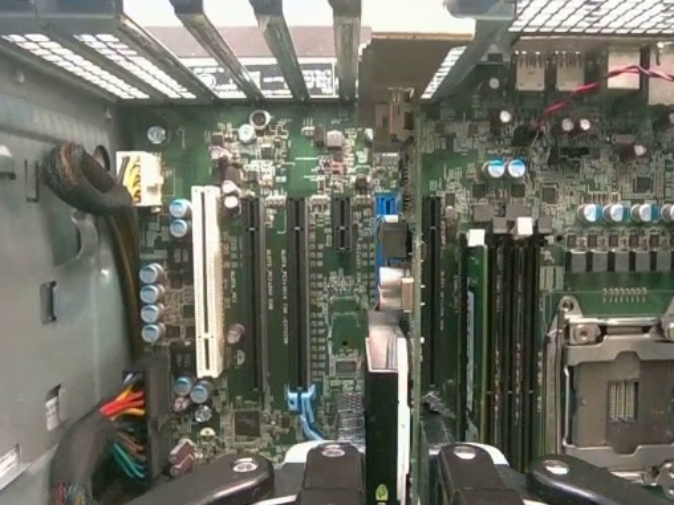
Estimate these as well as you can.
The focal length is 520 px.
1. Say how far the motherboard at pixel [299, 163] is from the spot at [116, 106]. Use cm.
About 8.5 centimetres.
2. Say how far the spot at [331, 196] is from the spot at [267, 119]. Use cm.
About 4.6 centimetres.
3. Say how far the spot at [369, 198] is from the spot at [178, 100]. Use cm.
About 9.6 centimetres.
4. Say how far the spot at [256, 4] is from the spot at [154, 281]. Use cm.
About 14.7 centimetres.
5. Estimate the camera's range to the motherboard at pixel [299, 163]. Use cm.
About 24.5 centimetres.
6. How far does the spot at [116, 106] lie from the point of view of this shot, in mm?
About 237 millimetres.
